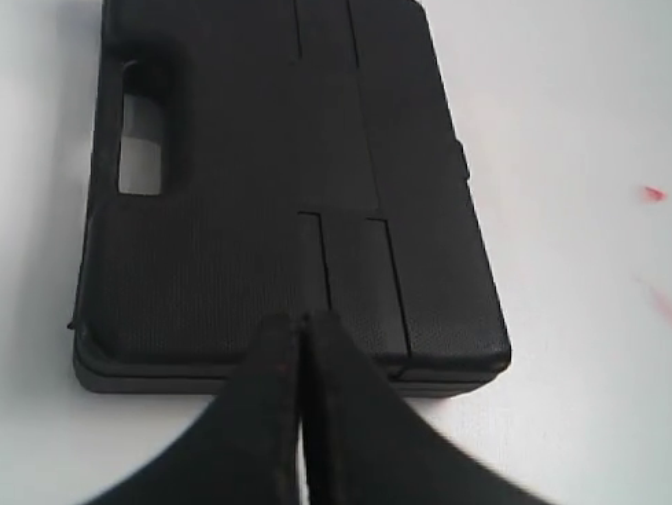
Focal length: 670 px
From the viewpoint of this photo, pixel x=385, y=194 is 38 centimeters away.
Pixel x=502, y=453 lies at roughly 39 centimeters from the camera.
Pixel x=543, y=218 lies at roughly 49 centimeters from the camera.
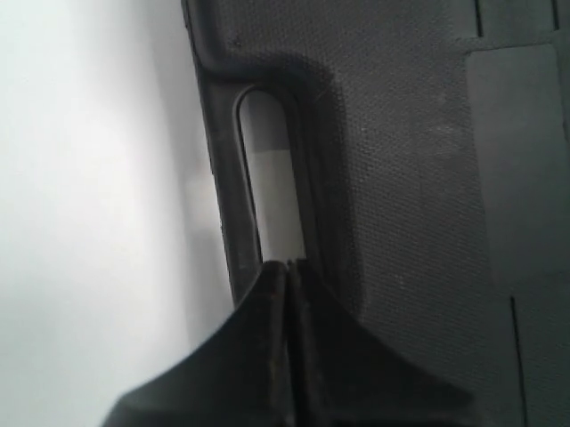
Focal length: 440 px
From the viewpoint of this photo, pixel x=334, y=83 is 16 centimeters away.
Pixel x=36, y=97 lies at roughly 19 centimeters from the camera.
Pixel x=418, y=52 lies at roughly 17 centimeters from the camera.
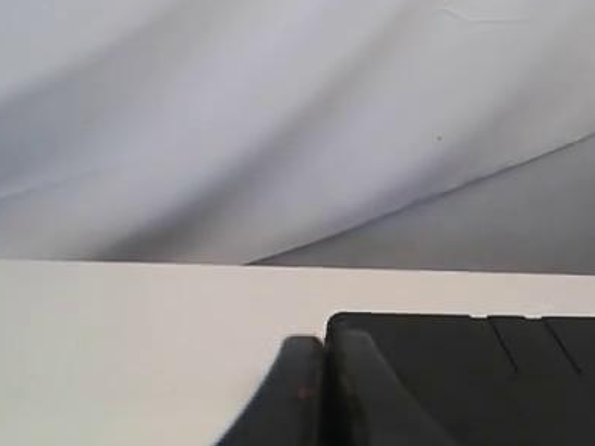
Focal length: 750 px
From the viewpoint of this photo, pixel x=136, y=127 is 89 centimeters away.
Pixel x=478, y=352 lies at roughly 47 centimeters from the camera.
Pixel x=57, y=152 lies at roughly 89 centimeters from the camera.
